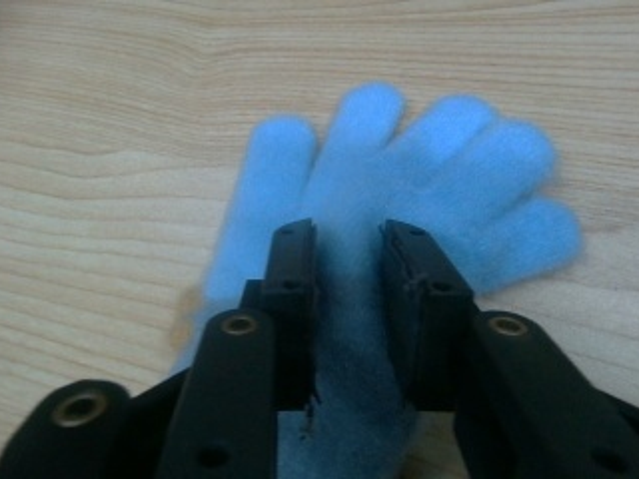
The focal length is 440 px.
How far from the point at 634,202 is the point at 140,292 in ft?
0.454

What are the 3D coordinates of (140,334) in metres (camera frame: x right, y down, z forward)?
(-0.051, 0.027, 0.122)

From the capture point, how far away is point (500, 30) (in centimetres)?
14.7

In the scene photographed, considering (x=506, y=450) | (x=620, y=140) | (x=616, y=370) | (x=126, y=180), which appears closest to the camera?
(x=506, y=450)

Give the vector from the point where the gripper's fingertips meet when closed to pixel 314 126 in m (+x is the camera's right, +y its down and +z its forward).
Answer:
(-0.007, -0.042, 0.025)

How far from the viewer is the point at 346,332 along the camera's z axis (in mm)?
91

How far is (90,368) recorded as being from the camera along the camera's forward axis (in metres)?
0.120

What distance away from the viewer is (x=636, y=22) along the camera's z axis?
0.139 metres

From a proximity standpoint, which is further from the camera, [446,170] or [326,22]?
[326,22]

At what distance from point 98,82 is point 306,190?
115mm

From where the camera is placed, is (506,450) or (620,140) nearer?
(506,450)

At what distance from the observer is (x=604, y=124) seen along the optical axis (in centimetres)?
12.6

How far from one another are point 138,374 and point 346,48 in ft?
0.415

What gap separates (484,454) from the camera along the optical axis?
0.214ft

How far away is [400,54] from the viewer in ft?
0.490

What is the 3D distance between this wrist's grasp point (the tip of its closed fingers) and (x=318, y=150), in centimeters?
3.4

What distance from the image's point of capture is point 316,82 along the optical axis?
150 millimetres

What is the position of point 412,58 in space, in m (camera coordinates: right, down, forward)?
(0.031, -0.061, 0.148)

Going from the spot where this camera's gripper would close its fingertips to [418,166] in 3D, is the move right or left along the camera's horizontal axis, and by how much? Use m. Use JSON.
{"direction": "right", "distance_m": 0.019}

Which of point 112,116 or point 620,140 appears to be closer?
point 620,140

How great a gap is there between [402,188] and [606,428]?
2.51 inches

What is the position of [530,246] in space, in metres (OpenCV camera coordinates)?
(0.044, 0.001, 0.093)

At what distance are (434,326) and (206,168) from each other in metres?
0.097

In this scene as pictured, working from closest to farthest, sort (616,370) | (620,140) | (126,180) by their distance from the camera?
(616,370) → (620,140) → (126,180)

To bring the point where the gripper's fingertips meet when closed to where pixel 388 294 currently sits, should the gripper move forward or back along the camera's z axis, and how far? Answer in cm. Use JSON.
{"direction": "back", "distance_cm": 2.2}

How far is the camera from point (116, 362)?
0.120m

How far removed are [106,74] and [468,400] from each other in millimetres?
175
